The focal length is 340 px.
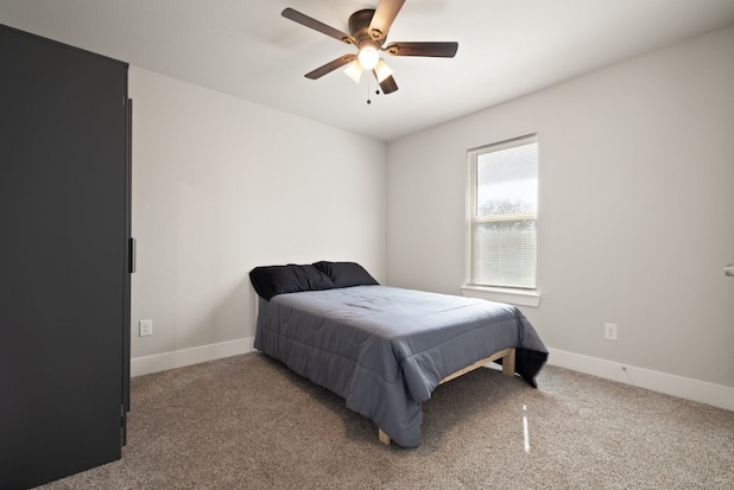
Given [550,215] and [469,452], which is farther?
[550,215]

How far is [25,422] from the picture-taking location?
1354mm

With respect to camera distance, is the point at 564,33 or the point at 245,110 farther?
the point at 245,110

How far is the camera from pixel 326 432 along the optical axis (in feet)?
5.96

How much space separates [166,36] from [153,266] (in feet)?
5.47

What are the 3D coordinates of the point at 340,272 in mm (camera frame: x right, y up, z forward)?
(-279, -290, 3563)

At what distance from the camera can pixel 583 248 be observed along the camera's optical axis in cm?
272

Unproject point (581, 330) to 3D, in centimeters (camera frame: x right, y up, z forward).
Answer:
(174, -69, 272)

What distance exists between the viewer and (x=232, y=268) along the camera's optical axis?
10.4ft

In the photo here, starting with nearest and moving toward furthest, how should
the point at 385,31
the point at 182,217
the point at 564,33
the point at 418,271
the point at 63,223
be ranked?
the point at 63,223 → the point at 385,31 → the point at 564,33 → the point at 182,217 → the point at 418,271

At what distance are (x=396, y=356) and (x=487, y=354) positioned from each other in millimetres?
799

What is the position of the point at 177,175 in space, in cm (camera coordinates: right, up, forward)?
(-159, 59, 285)

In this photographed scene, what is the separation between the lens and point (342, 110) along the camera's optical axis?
137 inches

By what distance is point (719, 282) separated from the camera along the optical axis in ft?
6.97

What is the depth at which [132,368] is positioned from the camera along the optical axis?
258 centimetres

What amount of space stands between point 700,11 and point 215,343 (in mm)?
4158

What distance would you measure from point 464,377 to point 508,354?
378 mm

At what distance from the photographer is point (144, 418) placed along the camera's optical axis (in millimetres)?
1952

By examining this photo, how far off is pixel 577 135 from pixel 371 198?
2.32m

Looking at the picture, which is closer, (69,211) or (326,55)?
(69,211)

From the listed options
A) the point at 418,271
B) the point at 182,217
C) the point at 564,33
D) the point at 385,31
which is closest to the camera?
the point at 385,31

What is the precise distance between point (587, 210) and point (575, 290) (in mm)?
653

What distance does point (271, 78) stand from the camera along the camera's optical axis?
9.29 ft
